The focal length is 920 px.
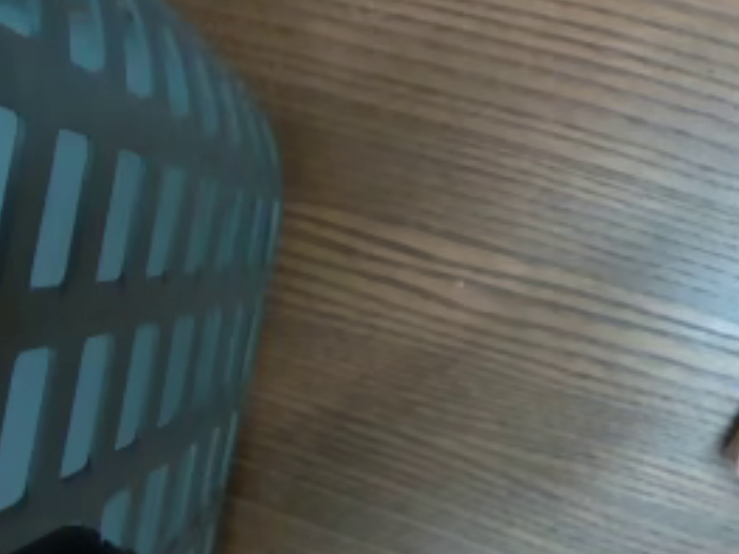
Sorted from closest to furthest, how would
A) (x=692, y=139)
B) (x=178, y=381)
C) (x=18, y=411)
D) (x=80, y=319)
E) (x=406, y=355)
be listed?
(x=18, y=411)
(x=80, y=319)
(x=178, y=381)
(x=692, y=139)
(x=406, y=355)

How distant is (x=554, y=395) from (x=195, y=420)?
127mm

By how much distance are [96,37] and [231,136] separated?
10.0 cm

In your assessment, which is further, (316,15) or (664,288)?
(316,15)

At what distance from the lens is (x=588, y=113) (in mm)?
322

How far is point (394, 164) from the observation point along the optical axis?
0.339m

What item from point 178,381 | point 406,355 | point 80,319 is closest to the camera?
point 80,319

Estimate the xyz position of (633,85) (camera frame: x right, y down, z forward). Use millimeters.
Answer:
(95, -69, 318)

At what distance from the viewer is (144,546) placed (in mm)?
239

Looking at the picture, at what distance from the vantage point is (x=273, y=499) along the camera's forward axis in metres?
0.351

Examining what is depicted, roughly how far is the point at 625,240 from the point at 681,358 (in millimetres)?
47

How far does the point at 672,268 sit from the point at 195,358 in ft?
0.542

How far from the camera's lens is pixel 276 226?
0.350 metres

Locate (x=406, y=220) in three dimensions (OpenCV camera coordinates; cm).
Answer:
(1.4, -2.1, 33.8)

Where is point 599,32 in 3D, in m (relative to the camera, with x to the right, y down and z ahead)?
(0.083, -0.089, 0.321)

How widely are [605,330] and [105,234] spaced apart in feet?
0.638

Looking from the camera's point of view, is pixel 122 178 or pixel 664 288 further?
pixel 664 288

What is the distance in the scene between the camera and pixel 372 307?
0.342 metres

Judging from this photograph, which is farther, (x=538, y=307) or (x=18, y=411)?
(x=538, y=307)

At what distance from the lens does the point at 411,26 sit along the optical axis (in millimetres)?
337

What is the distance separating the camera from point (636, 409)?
319 millimetres

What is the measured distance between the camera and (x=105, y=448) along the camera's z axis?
0.201 meters

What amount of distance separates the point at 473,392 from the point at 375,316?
0.149 feet
